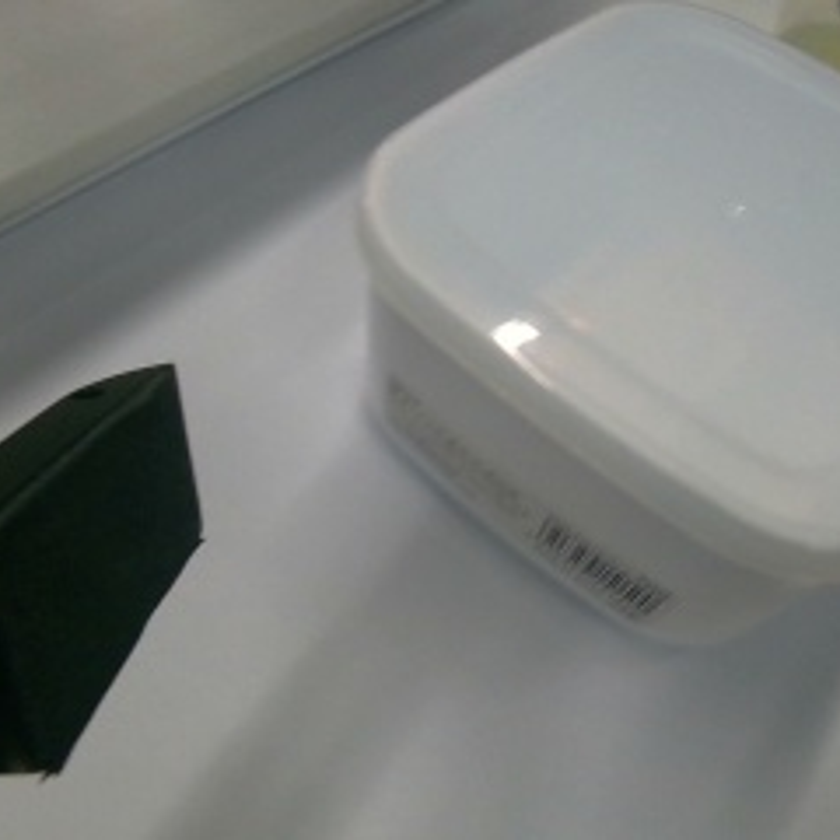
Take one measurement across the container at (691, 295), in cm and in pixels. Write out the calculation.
Actual span ≈ 13.5 cm
Edge pixels: (508, 543), (824, 65)
Span in the image = √((824 − 508)² + (543 − 65)²) = 573 px
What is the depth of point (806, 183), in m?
0.154
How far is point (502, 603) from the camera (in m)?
0.163
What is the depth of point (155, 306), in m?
0.188
